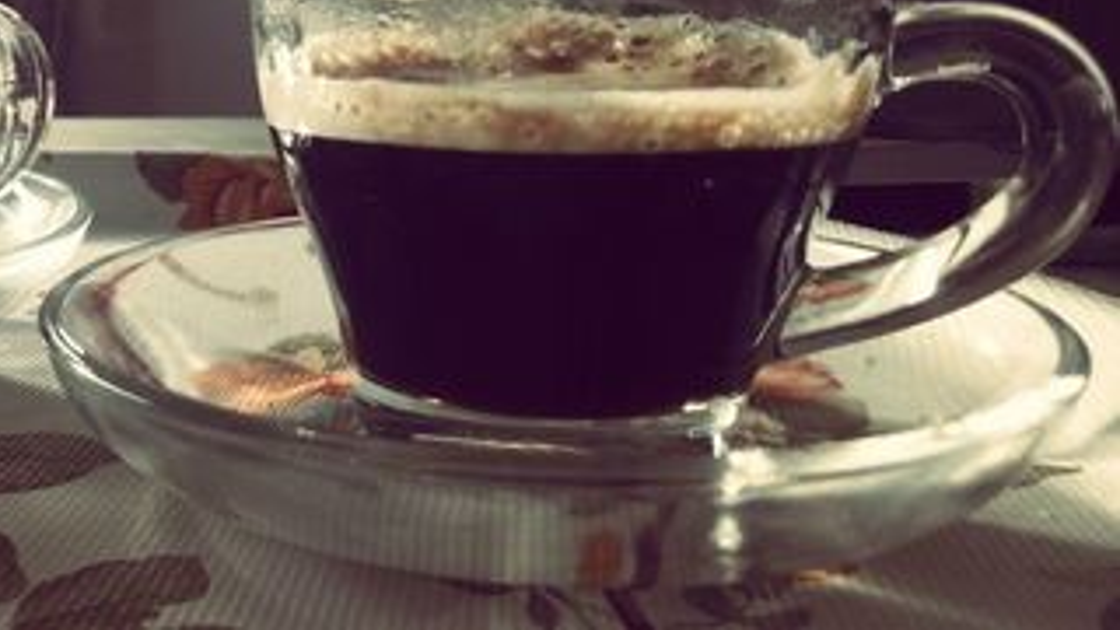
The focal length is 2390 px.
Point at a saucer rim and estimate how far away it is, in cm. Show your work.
Pixel: (575, 460)
Edges: (61, 365), (1058, 418)
Span in pixels = √((1058 − 61)² + (418 − 365)²) = 998 px
True span ≈ 10.2 cm
Depth = focal length × true span / span in pixels = 2390 × 10.2 / 998 = 24.4 cm
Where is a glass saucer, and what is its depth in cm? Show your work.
Pixel: (544, 505)
Edges: (61, 379), (1027, 463)
Span in pixels = √((1027 − 61)² + (463 − 379)²) = 970 px
True span ≈ 10.2 cm
Depth = focal length × true span / span in pixels = 2390 × 10.2 / 970 = 25.1 cm
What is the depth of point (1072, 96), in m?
0.29
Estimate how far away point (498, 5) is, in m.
0.30
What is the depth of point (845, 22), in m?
0.30
